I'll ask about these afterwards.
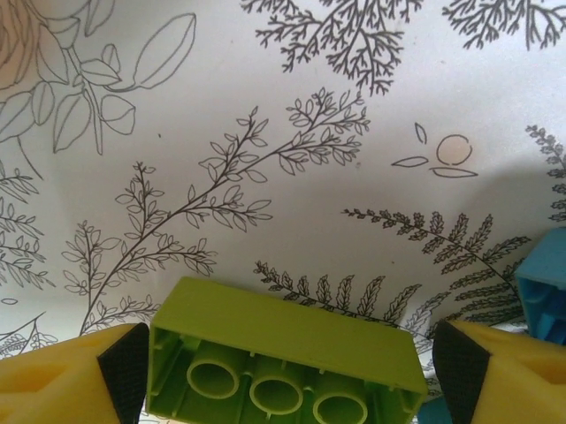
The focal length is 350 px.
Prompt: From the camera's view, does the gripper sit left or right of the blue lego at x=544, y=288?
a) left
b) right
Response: a

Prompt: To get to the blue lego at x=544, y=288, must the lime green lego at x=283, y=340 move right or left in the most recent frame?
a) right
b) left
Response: a

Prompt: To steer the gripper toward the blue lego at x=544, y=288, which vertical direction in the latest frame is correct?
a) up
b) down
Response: a

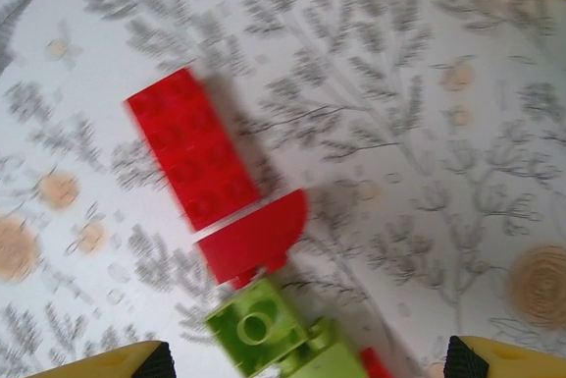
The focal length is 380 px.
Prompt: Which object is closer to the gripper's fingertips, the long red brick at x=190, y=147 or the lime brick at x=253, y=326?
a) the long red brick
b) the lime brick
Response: b

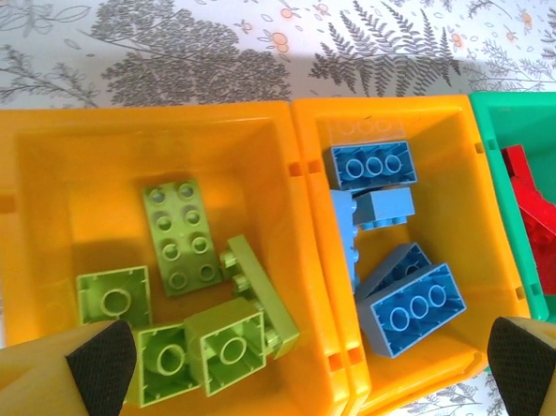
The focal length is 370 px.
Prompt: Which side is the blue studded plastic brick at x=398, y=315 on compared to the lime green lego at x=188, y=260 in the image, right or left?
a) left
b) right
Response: b

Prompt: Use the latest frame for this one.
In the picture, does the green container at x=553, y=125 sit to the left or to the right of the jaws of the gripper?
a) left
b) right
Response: b

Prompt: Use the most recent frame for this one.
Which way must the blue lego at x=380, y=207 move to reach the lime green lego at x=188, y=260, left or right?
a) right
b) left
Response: b

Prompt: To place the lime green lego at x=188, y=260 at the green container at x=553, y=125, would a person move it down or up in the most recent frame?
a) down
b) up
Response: b

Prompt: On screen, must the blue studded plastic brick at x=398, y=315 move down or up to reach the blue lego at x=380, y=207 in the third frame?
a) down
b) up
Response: b

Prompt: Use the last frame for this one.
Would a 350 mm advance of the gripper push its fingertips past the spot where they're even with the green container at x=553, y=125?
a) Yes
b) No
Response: a

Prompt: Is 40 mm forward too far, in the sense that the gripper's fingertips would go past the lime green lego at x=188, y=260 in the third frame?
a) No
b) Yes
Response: a

